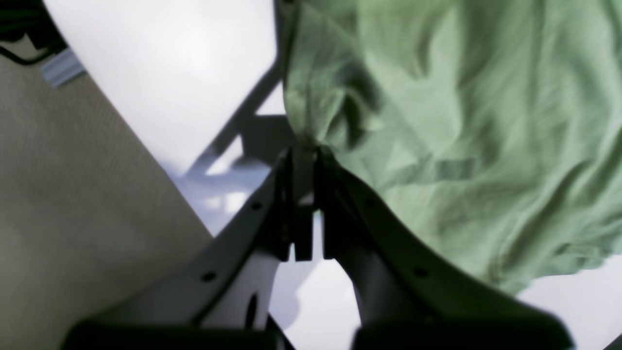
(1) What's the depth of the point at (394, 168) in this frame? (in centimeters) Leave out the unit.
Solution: 14.9
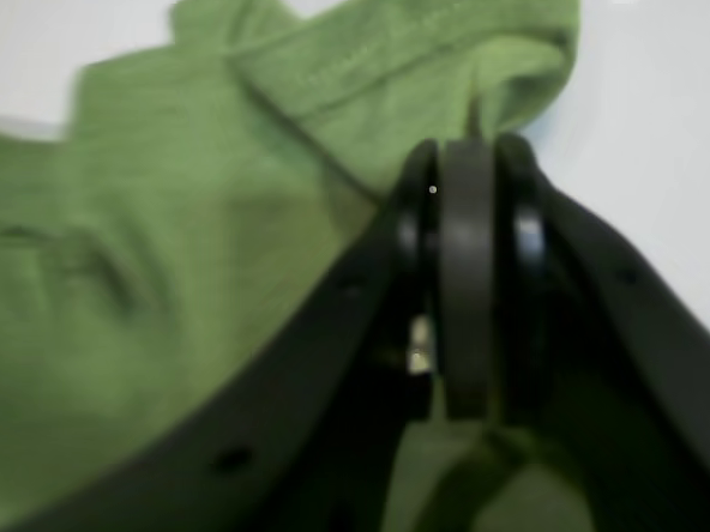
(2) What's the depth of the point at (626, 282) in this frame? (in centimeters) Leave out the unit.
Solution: 7.5
